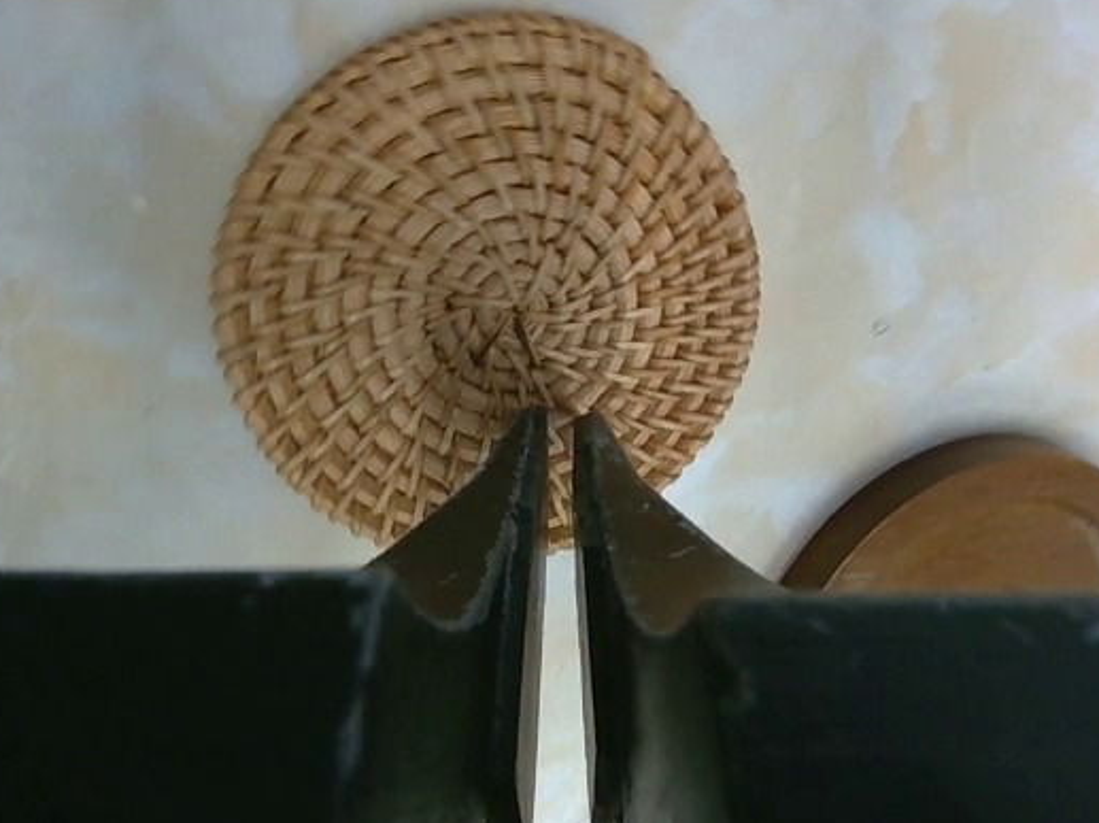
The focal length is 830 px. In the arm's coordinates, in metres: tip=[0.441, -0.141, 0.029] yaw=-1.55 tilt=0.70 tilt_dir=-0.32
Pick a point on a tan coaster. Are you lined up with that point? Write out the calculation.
Tan coaster: at (492, 220)
Where the gripper would land, going straight down: (556, 426)
Offset right in the picture: about -0.010 m
Offset up in the picture: about 0.038 m
Picture right, in the arm's axes = (cos(yaw), sin(yaw)) = (cos(-1.55), sin(-1.55)) = (0.021, -1.000)
Picture up, in the arm's axes = (-sin(yaw), cos(yaw)) = (1.000, 0.021)
Move = offset right * picture right + offset up * picture up = -0.010 * (0.021, -1.000) + 0.038 * (1.000, 0.021) = (0.038, 0.011) m
Target = tip + move = (0.441, -0.141) + (0.038, 0.011) = (0.479, -0.130) m
Length of the move = sqrt(0.038^2 + 0.011^2) = 0.040 m
Lined up (within 0.02 m)? 0.040 >= 0.02, so no
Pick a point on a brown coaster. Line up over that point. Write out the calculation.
Brown coaster: at (993, 511)
Where the gripper would land, going straight down: (556, 426)
Offset right in the picture: about 0.105 m
Offset up in the picture: about -0.032 m
Picture right, in the arm's axes = (cos(yaw), sin(yaw)) = (cos(-1.55), sin(-1.55)) = (0.021, -1.000)
Picture up, in the arm's axes = (-sin(yaw), cos(yaw)) = (1.000, 0.021)
Move = offset right * picture right + offset up * picture up = 0.105 * (0.021, -1.000) + (-0.032) * (1.000, 0.021) = (-0.030, -0.106) m
Target = tip + move = (0.441, -0.141) + (-0.030, -0.106) = (0.411, -0.247) m
Length of the move = sqrt((-0.030)^2 + (-0.106)^2) = 0.110 m
Lined up already (within 0.02 m)? 0.110 >= 0.02, so no
